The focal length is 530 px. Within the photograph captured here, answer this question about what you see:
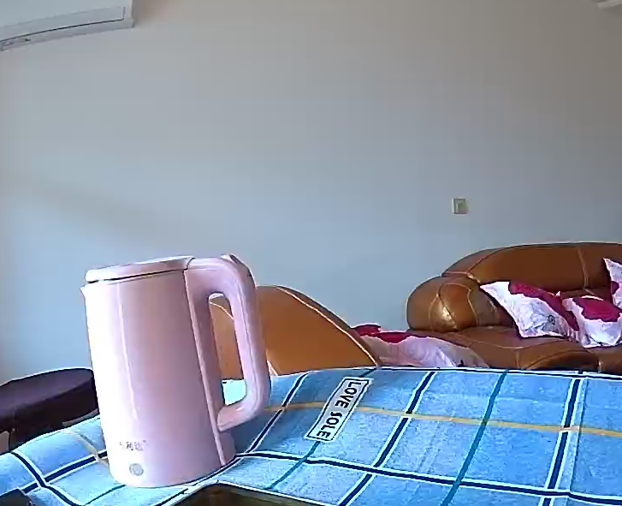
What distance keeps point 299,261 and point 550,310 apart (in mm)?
1213

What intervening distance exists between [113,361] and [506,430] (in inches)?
14.71

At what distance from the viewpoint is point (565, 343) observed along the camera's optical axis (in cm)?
206.2

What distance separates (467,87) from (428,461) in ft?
9.547

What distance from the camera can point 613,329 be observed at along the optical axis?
2.246 metres

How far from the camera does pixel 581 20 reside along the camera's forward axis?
10.962 feet

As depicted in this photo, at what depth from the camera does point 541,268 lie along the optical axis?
274.4 cm

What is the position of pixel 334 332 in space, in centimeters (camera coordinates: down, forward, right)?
(20.2, 132.8, 6.1)

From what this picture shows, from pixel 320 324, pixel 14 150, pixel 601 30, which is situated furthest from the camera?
pixel 601 30

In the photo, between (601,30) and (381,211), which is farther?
(601,30)

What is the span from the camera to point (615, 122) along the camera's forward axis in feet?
11.181

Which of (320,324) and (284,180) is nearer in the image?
(320,324)

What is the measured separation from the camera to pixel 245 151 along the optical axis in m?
2.505

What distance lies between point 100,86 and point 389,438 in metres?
2.336

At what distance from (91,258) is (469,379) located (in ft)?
6.869

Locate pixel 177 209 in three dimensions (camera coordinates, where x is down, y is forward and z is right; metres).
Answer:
(-0.222, 2.387, -0.613)

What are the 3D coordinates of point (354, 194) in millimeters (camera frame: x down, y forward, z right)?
(-301, 2684, 215)

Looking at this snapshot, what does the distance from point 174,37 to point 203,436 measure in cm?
236.9

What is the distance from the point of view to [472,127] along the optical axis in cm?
295.7

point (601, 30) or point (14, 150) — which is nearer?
point (14, 150)

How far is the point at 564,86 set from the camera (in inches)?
127.43

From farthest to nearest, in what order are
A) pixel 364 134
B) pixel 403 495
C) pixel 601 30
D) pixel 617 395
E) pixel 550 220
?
pixel 601 30 → pixel 550 220 → pixel 364 134 → pixel 617 395 → pixel 403 495

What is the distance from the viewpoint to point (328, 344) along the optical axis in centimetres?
129.0
